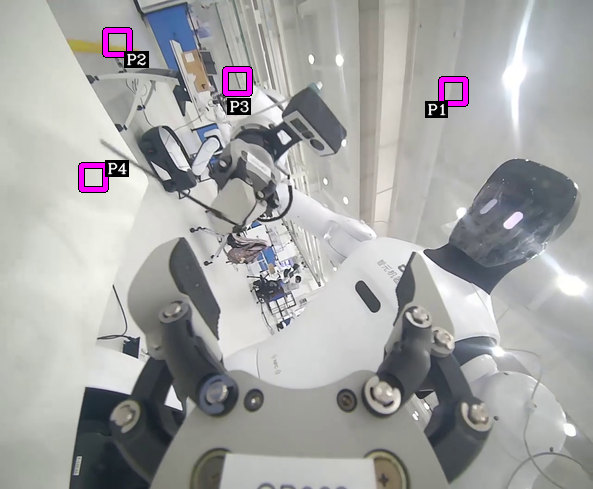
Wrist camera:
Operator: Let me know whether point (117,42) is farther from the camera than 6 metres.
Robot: Nope
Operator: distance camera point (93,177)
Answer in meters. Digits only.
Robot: 0.40
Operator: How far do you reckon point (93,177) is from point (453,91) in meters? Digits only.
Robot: 4.72
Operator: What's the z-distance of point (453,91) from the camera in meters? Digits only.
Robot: 3.38
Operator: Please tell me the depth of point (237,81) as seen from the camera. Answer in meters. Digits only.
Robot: 5.31
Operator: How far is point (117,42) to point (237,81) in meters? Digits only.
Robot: 3.23
